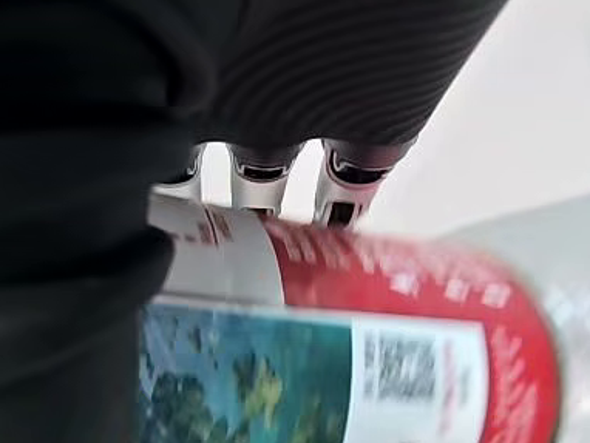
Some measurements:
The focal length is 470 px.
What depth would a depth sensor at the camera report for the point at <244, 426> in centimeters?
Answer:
Close to 7.9 centimetres.
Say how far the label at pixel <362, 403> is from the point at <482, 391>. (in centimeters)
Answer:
roughly 3.5 centimetres
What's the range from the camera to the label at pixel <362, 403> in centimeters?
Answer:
The label at pixel <362, 403> sits about 9.3 centimetres away.
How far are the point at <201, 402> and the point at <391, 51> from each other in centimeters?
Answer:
Best guess: 6.1 centimetres.
